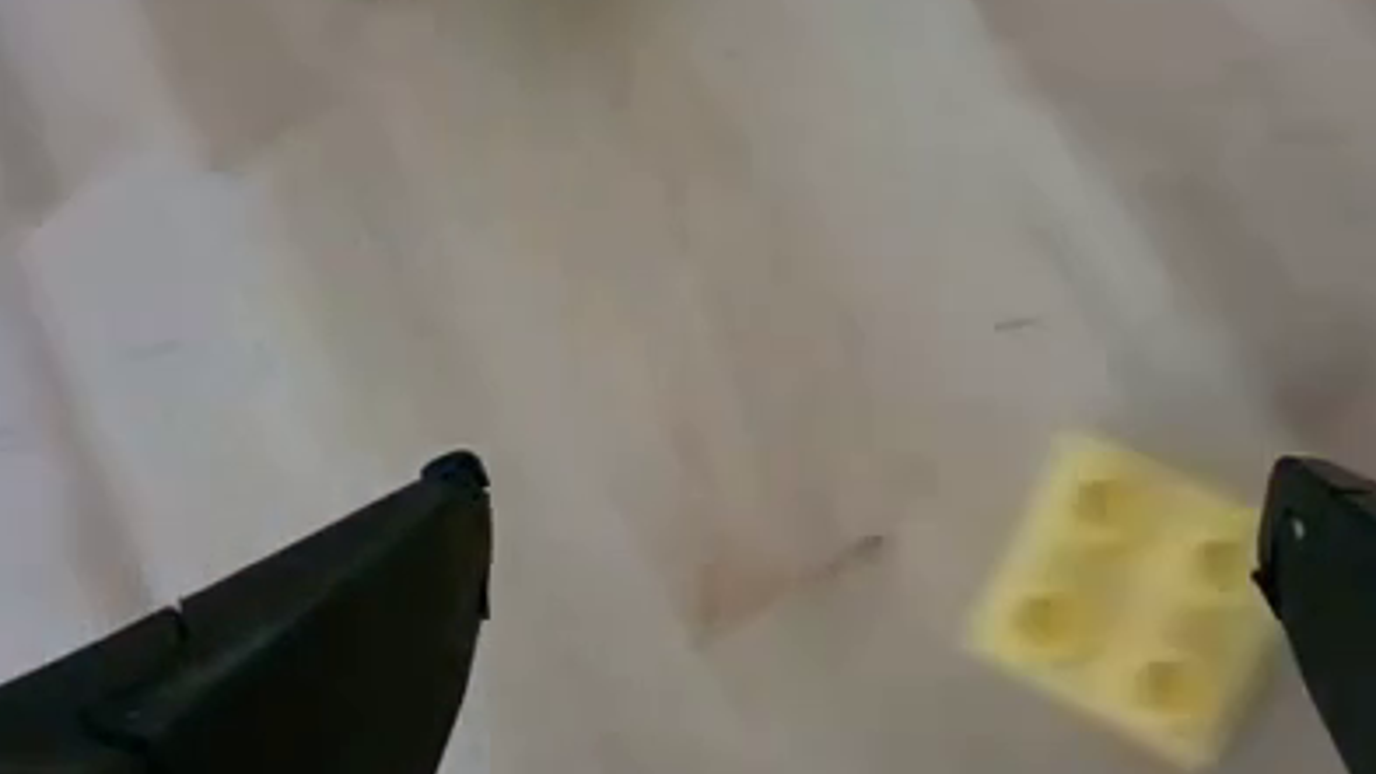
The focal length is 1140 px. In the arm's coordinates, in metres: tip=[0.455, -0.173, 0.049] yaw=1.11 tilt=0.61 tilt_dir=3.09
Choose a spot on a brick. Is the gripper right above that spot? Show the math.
Brick: at (1129, 597)
Where the gripper would land: (963, 519)
Error right in the image ≈ 0.022 m
Error up in the image ≈ -0.011 m
Image right, in the arm's axes = (cos(yaw), sin(yaw)) = (cos(1.11), sin(1.11)) = (0.445, 0.896)
Image up, in the arm's axes = (-sin(yaw), cos(yaw)) = (-0.896, 0.445)
Move = error right × image right + error up × image up = 0.022 × (0.445, 0.896) + (-0.011) × (-0.896, 0.445) = (0.020, 0.015) m
Target = tip + move = (0.455, -0.173) + (0.020, 0.015) = (0.475, -0.158) m
Length of the move = √(0.020² + 0.015²) = 0.025 m
Lined up (within 0.02 m)? 0.025 ≥ 0.02, so no
